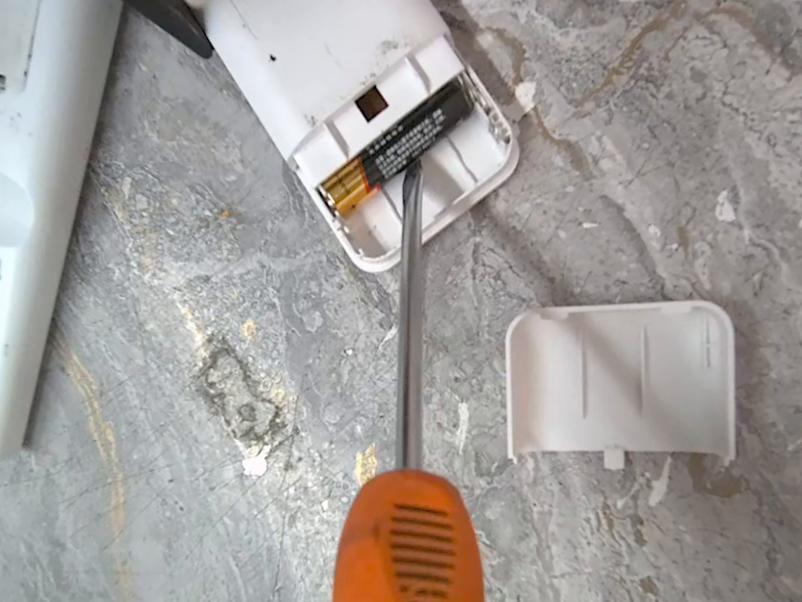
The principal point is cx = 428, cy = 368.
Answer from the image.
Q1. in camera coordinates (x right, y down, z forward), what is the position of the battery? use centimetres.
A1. (0.1, -5.5, 17.1)

